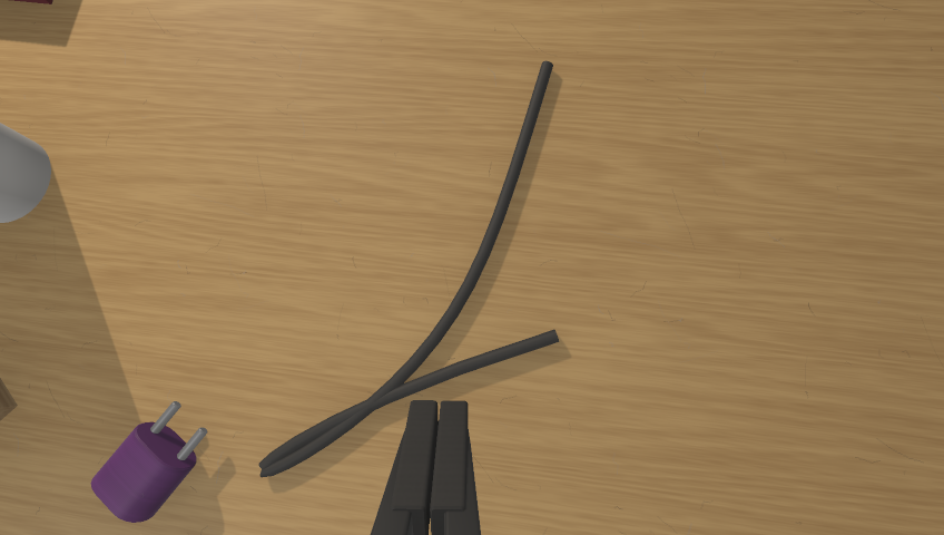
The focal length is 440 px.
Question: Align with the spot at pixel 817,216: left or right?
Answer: right

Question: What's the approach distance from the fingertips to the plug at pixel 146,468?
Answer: 1.5 inches

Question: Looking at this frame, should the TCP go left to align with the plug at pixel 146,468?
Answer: yes

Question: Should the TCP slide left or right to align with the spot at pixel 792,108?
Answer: right

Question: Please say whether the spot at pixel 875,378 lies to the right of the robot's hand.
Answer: yes

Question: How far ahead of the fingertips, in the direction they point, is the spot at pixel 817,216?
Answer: 4.0 inches

